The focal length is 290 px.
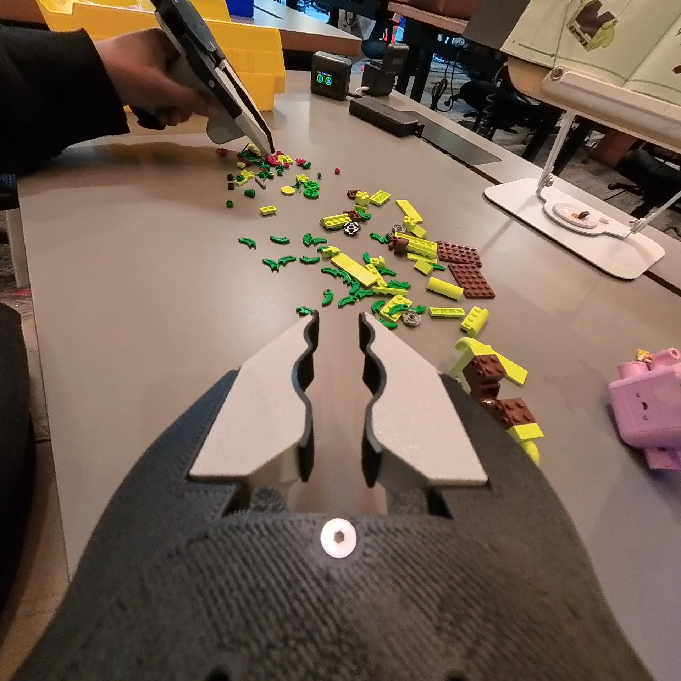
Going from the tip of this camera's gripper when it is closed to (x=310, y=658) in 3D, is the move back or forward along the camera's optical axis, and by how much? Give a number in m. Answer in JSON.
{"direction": "back", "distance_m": 0.115}

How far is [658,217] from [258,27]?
305.5cm

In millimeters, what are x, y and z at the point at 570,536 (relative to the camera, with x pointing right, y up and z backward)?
(43, -37, -54)

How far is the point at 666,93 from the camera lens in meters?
0.260

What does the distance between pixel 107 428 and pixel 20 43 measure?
13.39 inches

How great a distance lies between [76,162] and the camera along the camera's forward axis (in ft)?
1.014

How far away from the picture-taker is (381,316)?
24.3 centimetres

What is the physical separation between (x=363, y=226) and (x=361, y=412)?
22.6cm

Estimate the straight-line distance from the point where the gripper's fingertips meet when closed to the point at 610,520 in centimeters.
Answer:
20.3

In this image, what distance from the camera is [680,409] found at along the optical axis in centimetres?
17.3

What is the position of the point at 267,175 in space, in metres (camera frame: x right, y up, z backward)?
(-0.090, 0.204, -0.353)

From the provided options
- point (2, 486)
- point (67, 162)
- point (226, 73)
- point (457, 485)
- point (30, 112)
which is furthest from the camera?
point (226, 73)

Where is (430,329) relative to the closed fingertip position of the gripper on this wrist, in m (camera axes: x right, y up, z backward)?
(0.077, -0.005, -0.091)

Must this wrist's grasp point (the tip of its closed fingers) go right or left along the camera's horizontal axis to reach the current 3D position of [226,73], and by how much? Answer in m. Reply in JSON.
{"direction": "left", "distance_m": 0.132}

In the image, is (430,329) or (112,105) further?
(112,105)

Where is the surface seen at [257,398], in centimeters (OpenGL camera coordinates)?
(-2.4, -1.7, -8.3)

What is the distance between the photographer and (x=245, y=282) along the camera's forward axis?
0.242 meters

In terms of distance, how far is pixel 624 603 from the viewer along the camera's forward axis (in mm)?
147

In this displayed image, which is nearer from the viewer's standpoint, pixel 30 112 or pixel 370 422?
pixel 370 422

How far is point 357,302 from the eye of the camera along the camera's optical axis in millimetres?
250

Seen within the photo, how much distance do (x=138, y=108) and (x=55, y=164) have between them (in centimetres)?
10.6

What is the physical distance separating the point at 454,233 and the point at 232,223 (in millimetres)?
255

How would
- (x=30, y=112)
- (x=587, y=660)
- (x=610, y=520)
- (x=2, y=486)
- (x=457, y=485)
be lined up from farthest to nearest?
(x=30, y=112) → (x=610, y=520) → (x=2, y=486) → (x=457, y=485) → (x=587, y=660)

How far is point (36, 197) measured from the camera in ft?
0.869

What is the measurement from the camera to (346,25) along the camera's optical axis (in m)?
2.607

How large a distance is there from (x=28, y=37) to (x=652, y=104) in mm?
550
